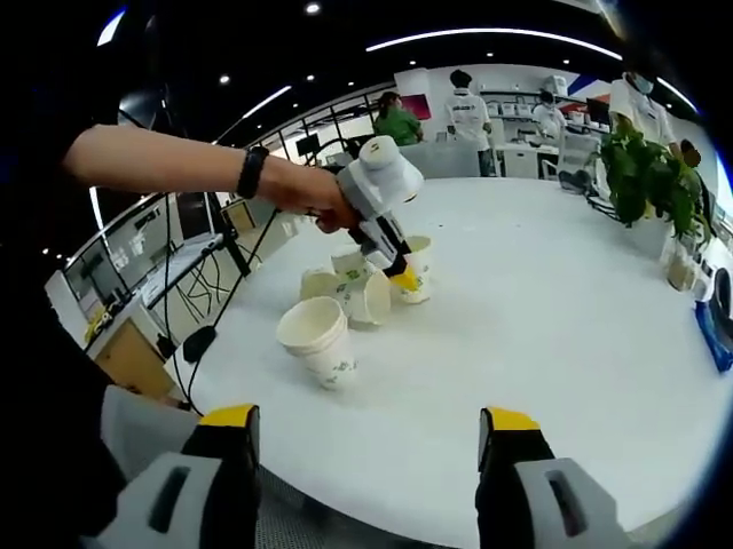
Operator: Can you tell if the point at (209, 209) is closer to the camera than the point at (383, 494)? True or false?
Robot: false
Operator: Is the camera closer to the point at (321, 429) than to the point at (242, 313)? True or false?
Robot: true
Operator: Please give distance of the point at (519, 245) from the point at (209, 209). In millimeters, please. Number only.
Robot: 707
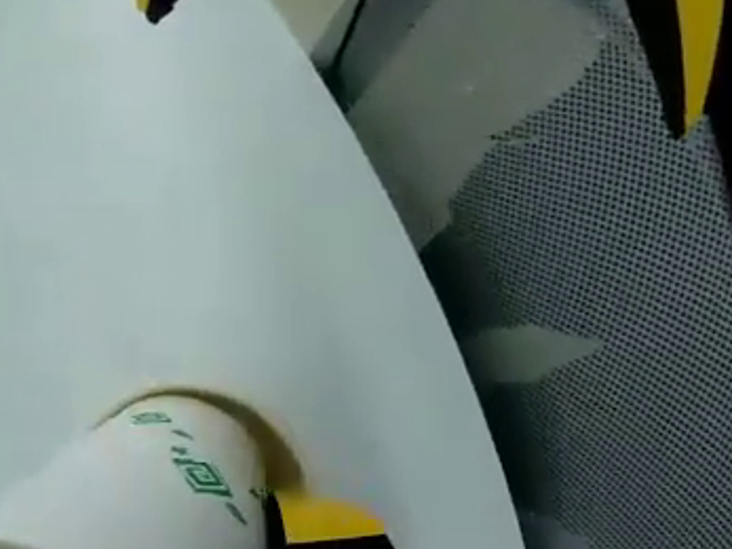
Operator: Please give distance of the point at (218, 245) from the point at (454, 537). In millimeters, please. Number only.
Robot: 216
